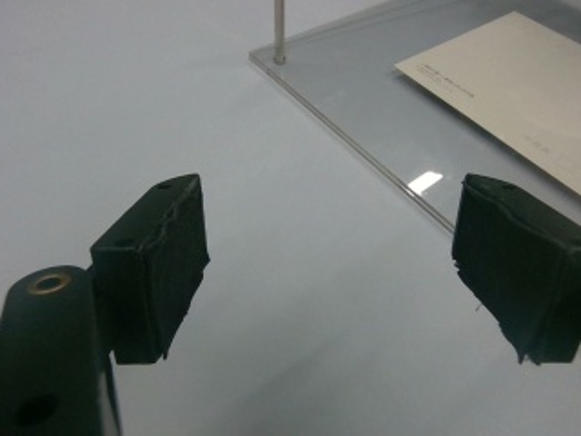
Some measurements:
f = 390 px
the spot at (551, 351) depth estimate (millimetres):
76
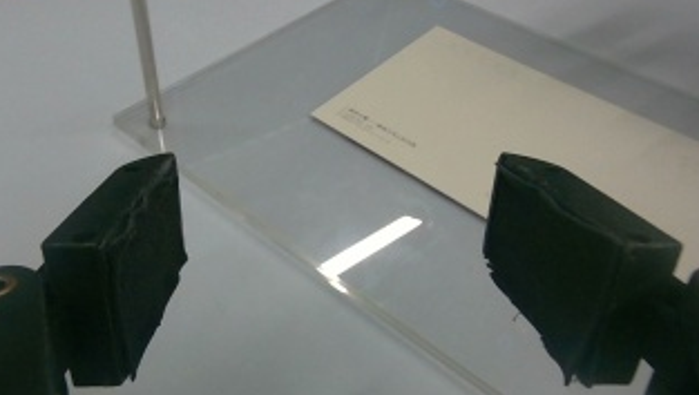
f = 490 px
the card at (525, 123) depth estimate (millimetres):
263
